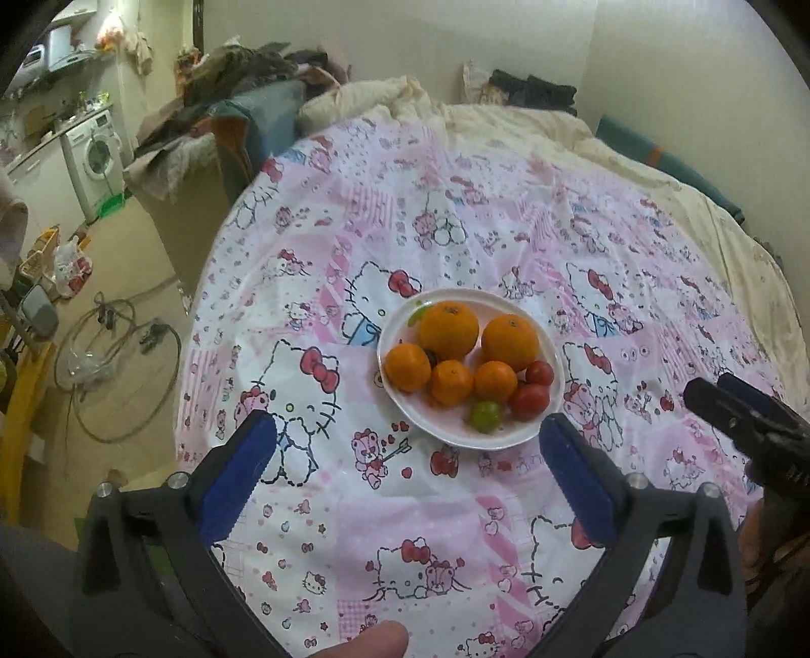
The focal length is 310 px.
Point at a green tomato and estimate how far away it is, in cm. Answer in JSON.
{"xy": [485, 414], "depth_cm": 26.7}
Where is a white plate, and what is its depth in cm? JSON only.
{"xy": [445, 423], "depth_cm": 27.6}
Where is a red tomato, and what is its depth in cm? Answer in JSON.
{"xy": [530, 401], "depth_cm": 27.1}
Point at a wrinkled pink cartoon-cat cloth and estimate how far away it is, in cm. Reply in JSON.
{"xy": [367, 522], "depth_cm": 20.4}
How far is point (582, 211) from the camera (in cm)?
56.6
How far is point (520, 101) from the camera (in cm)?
113.1
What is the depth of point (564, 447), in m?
0.086
